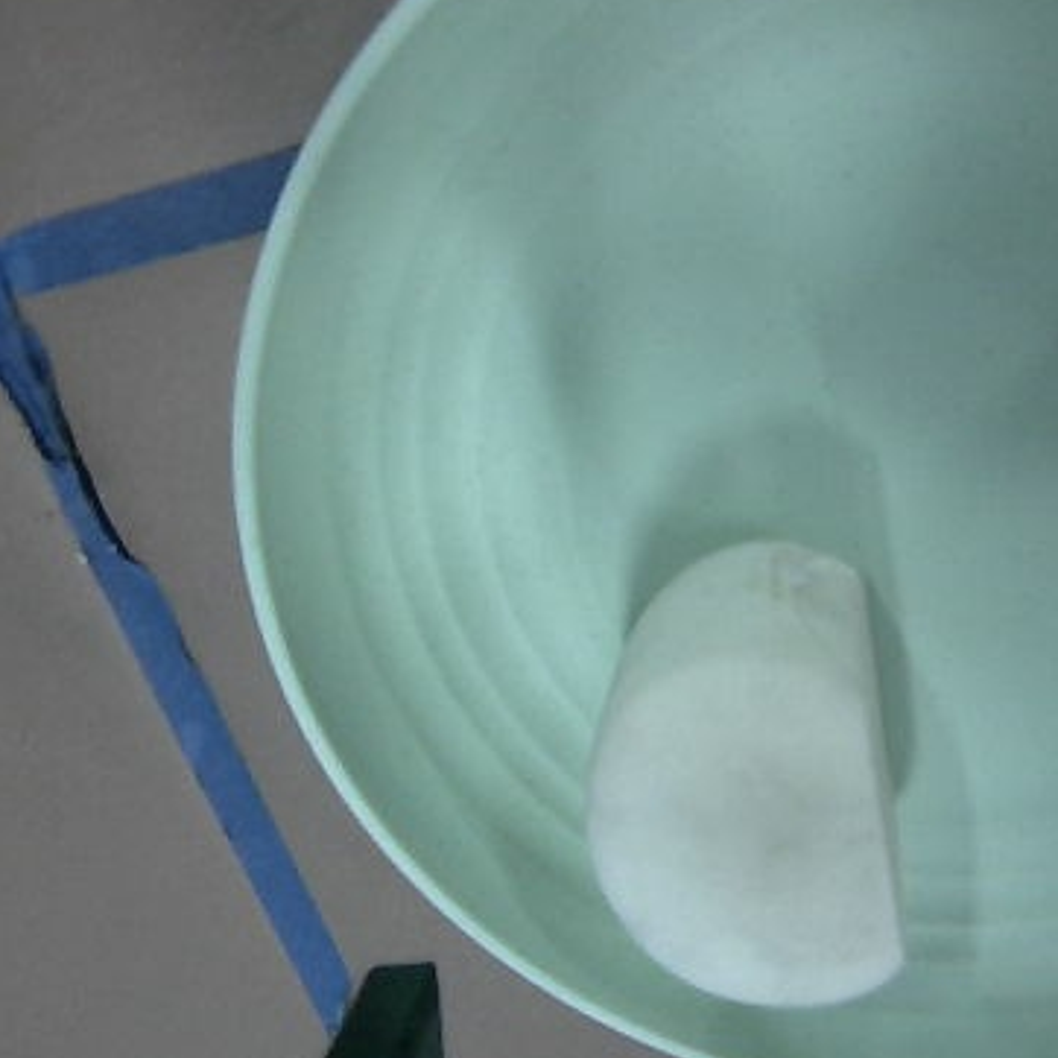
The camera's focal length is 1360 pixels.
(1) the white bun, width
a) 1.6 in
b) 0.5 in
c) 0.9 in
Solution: a) 1.6 in
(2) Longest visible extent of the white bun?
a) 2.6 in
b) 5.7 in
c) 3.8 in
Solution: a) 2.6 in
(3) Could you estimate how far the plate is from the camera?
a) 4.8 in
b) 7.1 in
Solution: b) 7.1 in
